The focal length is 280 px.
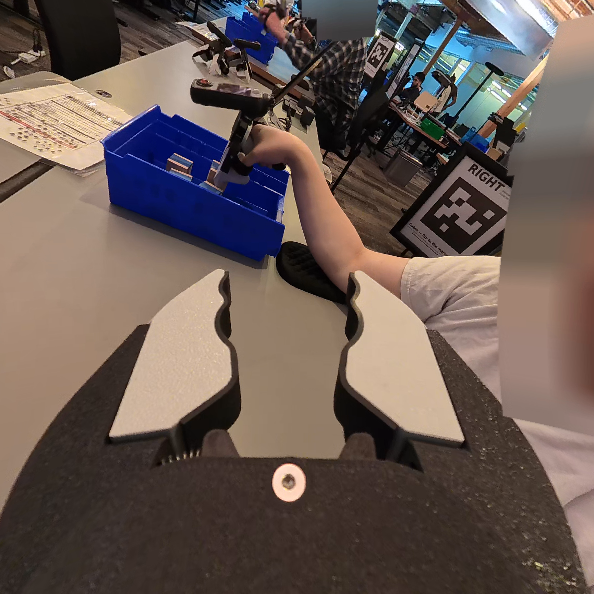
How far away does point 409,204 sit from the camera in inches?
152.29

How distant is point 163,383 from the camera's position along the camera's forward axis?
0.234 feet

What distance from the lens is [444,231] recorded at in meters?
0.807

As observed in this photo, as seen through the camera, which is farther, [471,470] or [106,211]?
[106,211]

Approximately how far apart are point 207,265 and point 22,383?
263mm

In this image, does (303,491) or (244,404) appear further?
(244,404)

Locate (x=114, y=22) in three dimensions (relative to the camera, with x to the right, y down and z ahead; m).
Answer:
(-0.714, -1.079, 1.041)

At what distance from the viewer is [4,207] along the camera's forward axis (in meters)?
0.349

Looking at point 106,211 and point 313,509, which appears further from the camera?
point 106,211

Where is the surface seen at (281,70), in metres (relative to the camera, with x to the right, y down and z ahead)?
(-0.101, -1.471, 1.749)

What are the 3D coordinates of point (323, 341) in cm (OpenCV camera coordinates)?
(4.5, 7.6, 47.4)

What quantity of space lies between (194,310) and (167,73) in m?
1.276

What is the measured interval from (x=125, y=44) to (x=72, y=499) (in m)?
4.133

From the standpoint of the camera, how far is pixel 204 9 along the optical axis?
15.766 ft

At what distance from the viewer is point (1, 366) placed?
25.5cm

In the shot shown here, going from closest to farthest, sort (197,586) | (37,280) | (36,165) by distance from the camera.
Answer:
(197,586) < (37,280) < (36,165)

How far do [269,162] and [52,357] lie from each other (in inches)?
16.77

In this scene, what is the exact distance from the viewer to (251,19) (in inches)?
62.59

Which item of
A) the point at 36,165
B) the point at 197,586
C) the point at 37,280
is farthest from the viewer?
the point at 36,165

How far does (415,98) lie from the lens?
4.483 meters

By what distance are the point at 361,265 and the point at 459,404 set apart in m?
0.464

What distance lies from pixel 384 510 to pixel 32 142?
25.83 inches

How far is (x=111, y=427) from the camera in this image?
0.061 m
